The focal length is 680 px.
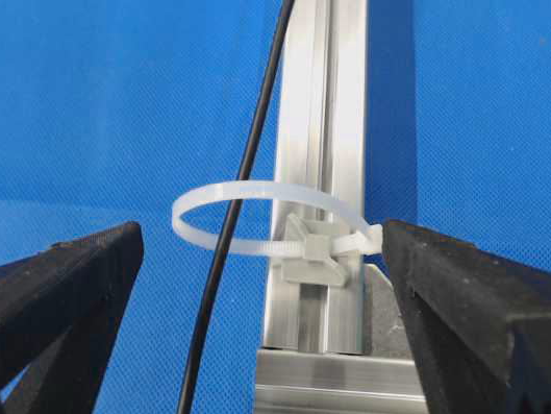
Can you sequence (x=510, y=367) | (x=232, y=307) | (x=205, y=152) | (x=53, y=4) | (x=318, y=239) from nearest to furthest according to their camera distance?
(x=510, y=367), (x=318, y=239), (x=232, y=307), (x=205, y=152), (x=53, y=4)

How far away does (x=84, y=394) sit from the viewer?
0.127 metres

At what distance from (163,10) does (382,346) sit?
0.166 meters

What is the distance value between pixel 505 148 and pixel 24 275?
7.74 inches

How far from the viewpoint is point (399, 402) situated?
19.3 cm

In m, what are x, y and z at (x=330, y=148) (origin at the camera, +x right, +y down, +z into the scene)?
(0.018, -0.019, 0.224)

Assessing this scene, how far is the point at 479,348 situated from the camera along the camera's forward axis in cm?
9.9

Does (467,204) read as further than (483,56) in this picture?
No

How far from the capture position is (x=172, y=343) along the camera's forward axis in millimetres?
224

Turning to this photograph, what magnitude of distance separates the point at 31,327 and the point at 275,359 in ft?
0.354

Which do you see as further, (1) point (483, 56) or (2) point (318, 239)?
(1) point (483, 56)

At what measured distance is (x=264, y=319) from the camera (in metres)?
0.200

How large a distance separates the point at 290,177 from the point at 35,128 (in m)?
0.106

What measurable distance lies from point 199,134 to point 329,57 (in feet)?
0.185

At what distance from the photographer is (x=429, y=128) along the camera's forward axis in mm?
257

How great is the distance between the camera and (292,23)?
24.8 centimetres

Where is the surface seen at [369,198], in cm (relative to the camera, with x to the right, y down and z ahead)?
(3.4, -0.3, 24.5)

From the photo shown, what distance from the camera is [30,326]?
0.095m

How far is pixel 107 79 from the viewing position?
26.6 centimetres

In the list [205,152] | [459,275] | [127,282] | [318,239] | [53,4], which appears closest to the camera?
[459,275]

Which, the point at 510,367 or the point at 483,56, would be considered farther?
the point at 483,56

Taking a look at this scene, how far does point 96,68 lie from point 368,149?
112 millimetres

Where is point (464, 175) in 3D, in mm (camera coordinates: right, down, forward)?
(69, -11, 249)
